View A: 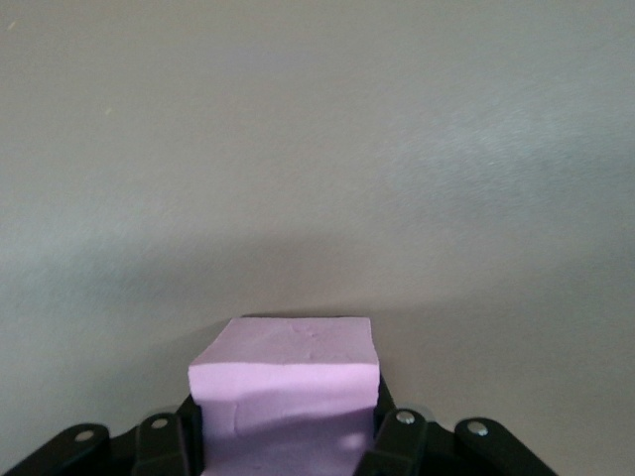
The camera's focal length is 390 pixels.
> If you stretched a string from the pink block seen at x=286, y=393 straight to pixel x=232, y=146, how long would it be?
0.113 m
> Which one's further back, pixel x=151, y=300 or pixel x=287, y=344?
Pixel x=151, y=300
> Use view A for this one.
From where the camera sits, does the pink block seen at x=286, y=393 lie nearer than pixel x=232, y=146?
Yes
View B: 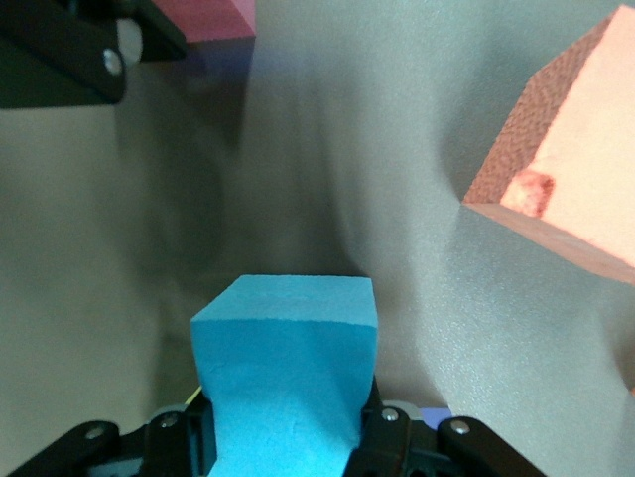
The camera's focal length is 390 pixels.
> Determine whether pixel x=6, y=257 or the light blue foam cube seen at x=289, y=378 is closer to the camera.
The light blue foam cube seen at x=289, y=378
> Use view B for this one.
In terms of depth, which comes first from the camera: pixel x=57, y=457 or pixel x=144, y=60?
Pixel x=57, y=457
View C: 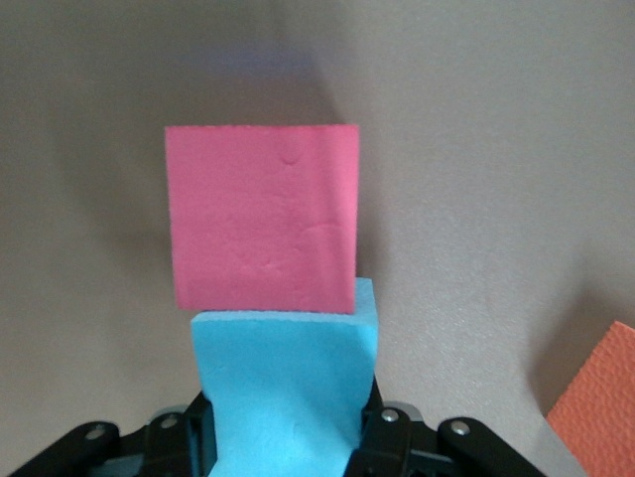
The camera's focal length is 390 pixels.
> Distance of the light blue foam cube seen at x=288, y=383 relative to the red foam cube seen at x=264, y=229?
0.048 m
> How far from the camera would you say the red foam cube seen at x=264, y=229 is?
0.105 m
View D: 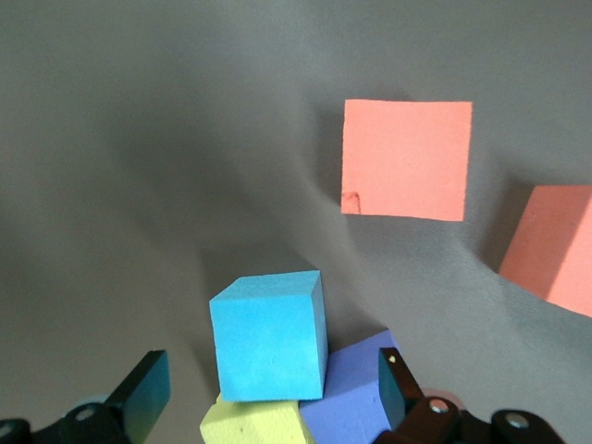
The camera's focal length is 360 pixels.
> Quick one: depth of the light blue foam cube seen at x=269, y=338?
0.196 m
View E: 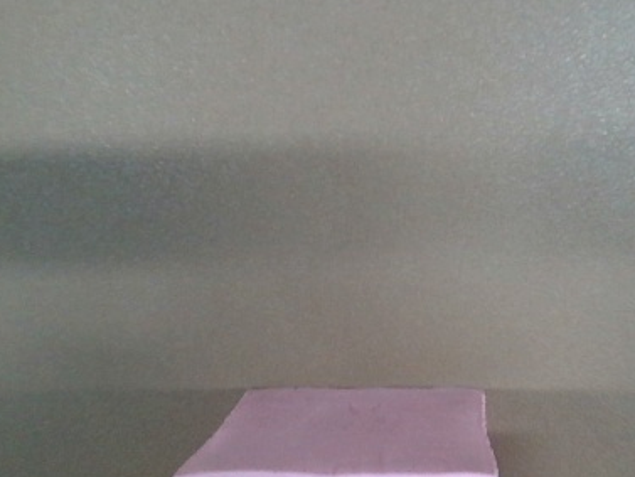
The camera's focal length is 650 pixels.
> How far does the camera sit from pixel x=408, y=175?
0.163 m
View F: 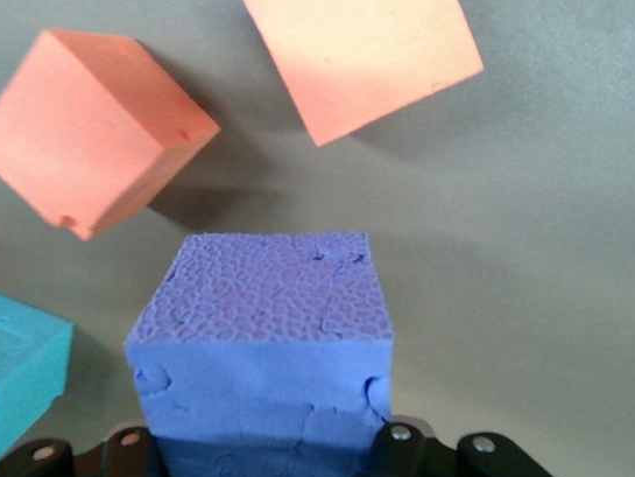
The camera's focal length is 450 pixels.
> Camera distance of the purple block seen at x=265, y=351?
0.100 m
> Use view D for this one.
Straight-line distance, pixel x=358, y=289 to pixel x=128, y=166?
0.189 m
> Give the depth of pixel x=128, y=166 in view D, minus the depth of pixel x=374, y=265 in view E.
0.094 m
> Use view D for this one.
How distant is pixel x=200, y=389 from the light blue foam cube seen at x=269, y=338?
0.112 m
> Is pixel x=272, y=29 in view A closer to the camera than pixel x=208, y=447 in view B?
No
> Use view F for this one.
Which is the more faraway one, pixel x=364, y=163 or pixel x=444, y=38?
Pixel x=364, y=163
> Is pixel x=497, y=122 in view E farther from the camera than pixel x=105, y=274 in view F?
No
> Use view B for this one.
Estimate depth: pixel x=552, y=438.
0.171 m
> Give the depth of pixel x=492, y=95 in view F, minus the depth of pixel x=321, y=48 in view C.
0.031 m
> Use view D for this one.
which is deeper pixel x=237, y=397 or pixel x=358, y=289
Pixel x=358, y=289
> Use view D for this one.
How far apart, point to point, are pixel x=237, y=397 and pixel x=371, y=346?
0.092 m
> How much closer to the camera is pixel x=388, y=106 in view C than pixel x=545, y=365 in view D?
0.067 m
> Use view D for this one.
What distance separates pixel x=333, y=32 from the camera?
0.234 m
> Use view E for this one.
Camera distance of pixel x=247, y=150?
0.169 m
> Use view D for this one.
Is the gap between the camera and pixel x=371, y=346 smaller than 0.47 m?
Yes
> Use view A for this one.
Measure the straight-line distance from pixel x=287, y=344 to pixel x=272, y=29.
0.139 m
